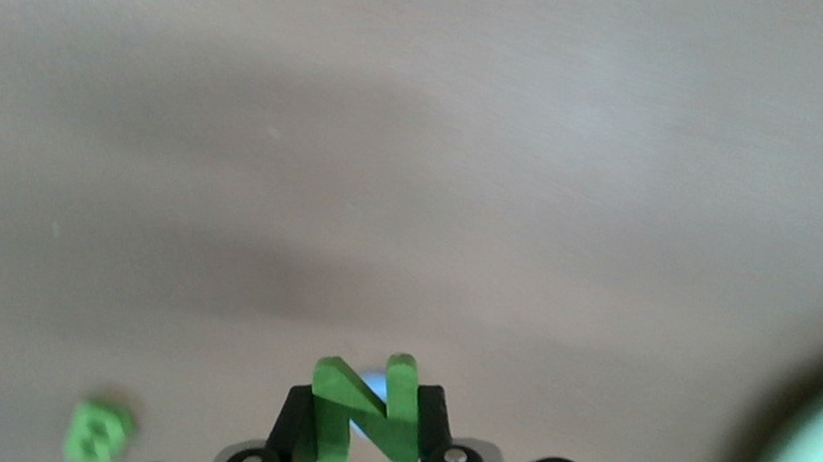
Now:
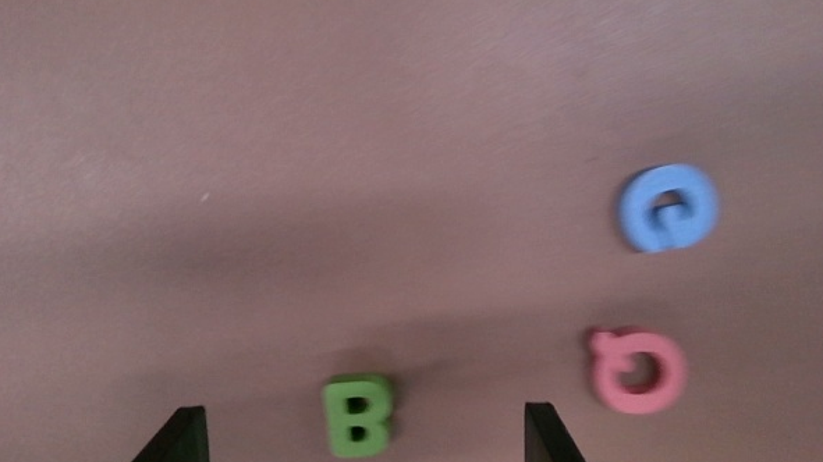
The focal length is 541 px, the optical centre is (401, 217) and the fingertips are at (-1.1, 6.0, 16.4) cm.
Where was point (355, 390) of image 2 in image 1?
[100, 416]
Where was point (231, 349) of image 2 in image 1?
[22, 344]
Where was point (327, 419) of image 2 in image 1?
[70, 426]
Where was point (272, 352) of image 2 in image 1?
[52, 360]
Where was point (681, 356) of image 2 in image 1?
out of view
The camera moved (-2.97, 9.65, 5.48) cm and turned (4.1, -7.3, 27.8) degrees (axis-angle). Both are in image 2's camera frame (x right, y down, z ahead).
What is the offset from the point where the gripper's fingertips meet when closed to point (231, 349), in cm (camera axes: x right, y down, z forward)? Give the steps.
Match in image 1: (22, 344)
Lens distortion: small
Without the rotation = (22, 344) rotated by (-4.1, 7.3, -27.8) degrees = (210, 516)
Disparity in y = 516 - 349 = 167 px
Pixels from centre = 516 - 217 = 299 px
Depth = (focal length * move down - pixels from centre * move ahead) / disparity = (541 * 9.65 - 299 * 5.48) / 167 = (5220.65 - 1638.52) / 167 = 3582.13 / 167 = 21.4 cm
Right of the camera = (x - centre x) * depth / focal length = (231 - 401) * 21.4 / 541 = -6.7 cm
Down from the camera = (y - centre y) * depth / focal length = (349 - 217) * 21.4 / 541 = 5.2 cm
Offset = (right, down, depth) - fingertips = (-6.7, 5.2, 21.4) - (-1.1, 6.0, 16.4) = (-5.6, -0.8, 5.0) cm
Would the fingertips close on that exact spot? no
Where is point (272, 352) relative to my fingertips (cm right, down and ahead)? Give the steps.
Match in image 1: (52, 360)
Lens distortion: small
Without the rotation = (52, 360) rotated by (-4.1, 7.3, -27.8) degrees = (241, 518)
Disparity in y = 518 - 352 = 166 px
Pixels from centre = 518 - 217 = 301 px
Depth = (focal length * move down - pixels from centre * move ahead) / disparity = (541 * 9.65 - 301 * 5.48) / 166 = (5220.65 - 1649.48) / 166 = 3571.17 / 166 = 21.5 cm
Right of the camera = (x - centre x) * depth / focal length = (272 - 401) * 21.5 / 541 = -5.1 cm
Down from the camera = (y - centre y) * depth / focal length = (352 - 217) * 21.5 / 541 = 5.4 cm
Offset = (right, down, depth) - fingertips = (-5.1, 5.4, 21.5) - (-1.1, 6.0, 16.4) = (-4.0, -0.6, 5.1) cm
Would the fingertips close on that exact spot? no
